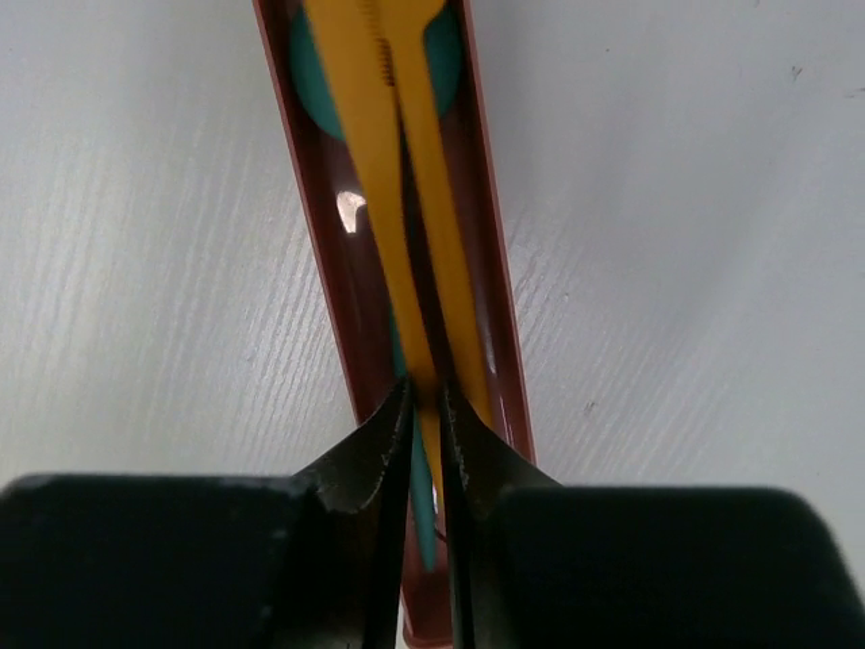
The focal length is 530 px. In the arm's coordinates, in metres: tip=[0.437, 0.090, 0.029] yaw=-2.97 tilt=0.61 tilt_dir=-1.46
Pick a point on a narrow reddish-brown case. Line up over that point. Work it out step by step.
Narrow reddish-brown case: pixel (329, 185)
Spot straight below the gripper: (424, 387)
Gap right in the image ~ -0.026 m
Gap up in the image ~ 0.054 m
Image right, in the arm's axes = (cos(yaw), sin(yaw)) = (cos(-2.97), sin(-2.97)) = (-0.985, -0.171)
Image up, in the arm's axes = (-sin(yaw), cos(yaw)) = (0.171, -0.985)
Move = gap right * image right + gap up * image up = -0.026 * (-0.985, -0.171) + 0.054 * (0.171, -0.985) = (0.035, -0.049) m
Goal = tip + move = (0.437, 0.090) + (0.035, -0.049) = (0.472, 0.041) m
Distance to move = sqrt(0.035**2 + (-0.049)**2) = 0.060 m
Lined up before moving (within 0.02 m)? 0.060 >= 0.02, so no
